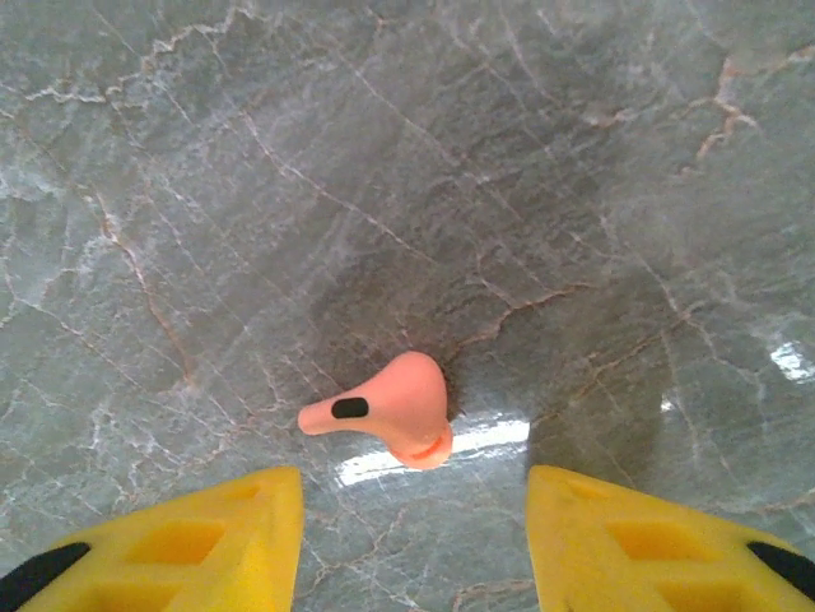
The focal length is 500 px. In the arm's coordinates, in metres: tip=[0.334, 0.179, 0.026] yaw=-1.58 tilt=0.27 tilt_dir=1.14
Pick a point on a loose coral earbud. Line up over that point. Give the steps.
Loose coral earbud: at (389, 411)
Spot straight below the gripper: (420, 472)
Offset right in the image ≈ -0.004 m
Offset up in the image ≈ 0.017 m
Image right, in the arm's axes = (cos(yaw), sin(yaw)) = (cos(-1.58), sin(-1.58)) = (-0.009, -1.000)
Image up, in the arm's axes = (-sin(yaw), cos(yaw)) = (1.000, -0.009)
Move = offset right × image right + offset up × image up = -0.004 × (-0.009, -1.000) + 0.017 × (1.000, -0.009) = (0.017, 0.004) m
Target = tip + move = (0.334, 0.179) + (0.017, 0.004) = (0.351, 0.183) m
Distance to move = √(0.017² + 0.004²) = 0.017 m
Lined up already (within 0.02 m)? 0.017 < 0.02, so yes
